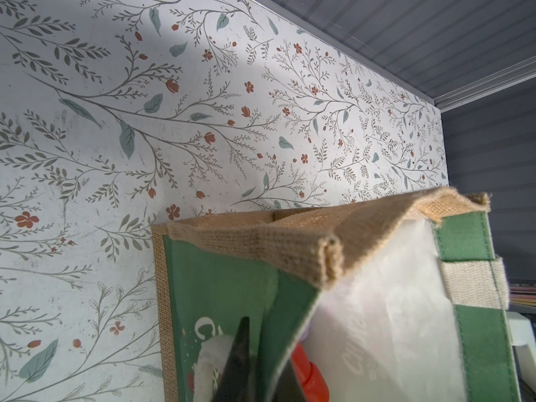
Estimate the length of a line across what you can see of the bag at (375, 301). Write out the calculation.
Real size: about 31.0 cm
Edge pixels: (159, 318), (508, 292)
Size in the image = sqrt((508 - 159)^2 + (318 - 292)^2) = 350 px
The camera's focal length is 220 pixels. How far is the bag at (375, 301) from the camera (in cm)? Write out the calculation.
Distance = focal length * real size / size in the image = 220 * 31.0 / 350 = 19.5 cm
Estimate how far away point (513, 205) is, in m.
0.596
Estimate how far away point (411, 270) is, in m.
0.188
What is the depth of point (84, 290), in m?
0.225
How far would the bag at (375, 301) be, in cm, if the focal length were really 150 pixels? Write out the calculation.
Distance = focal length * real size / size in the image = 150 * 31.0 / 350 = 13.3 cm
